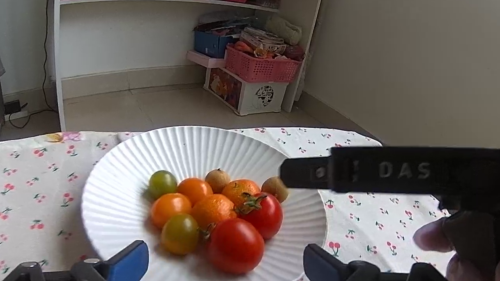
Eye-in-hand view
As the camera sees it, how much left or right, up or down, and forward or back does the tan round fruit at column 216, row 178 need to travel to get to the red tomato at column 235, row 248? Measure in inches. Roughly is fine.
Answer: right: 1, down: 2 and back: 3
Is a gripper opening of 1 inch wide enough to fit around the red tomato at column 235, row 248?
Answer: no
